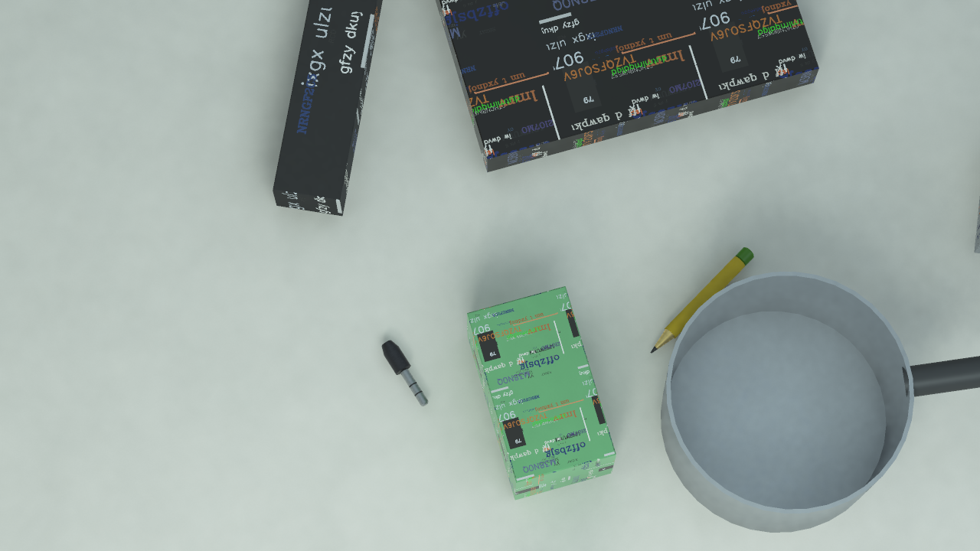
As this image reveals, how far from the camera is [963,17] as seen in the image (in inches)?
77.39

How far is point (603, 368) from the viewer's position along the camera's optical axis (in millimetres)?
1895

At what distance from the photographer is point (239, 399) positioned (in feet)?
6.196

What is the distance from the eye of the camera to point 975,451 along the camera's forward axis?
74.05 inches

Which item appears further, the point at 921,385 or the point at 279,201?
the point at 279,201

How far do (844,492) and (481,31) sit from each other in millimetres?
426

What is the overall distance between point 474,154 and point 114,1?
0.296 metres

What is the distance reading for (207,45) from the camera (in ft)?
6.423

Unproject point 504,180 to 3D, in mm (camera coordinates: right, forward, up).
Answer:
(10, 1932, 70)

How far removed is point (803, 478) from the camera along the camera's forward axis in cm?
187.1

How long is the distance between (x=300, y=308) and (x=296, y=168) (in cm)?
10.2

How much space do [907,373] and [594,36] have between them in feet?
1.132

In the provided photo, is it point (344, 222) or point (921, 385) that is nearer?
point (921, 385)

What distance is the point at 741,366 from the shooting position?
6.208 ft

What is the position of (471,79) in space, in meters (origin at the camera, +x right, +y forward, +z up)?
(-0.014, 1.916, 0.144)

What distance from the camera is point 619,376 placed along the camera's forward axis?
189.4cm
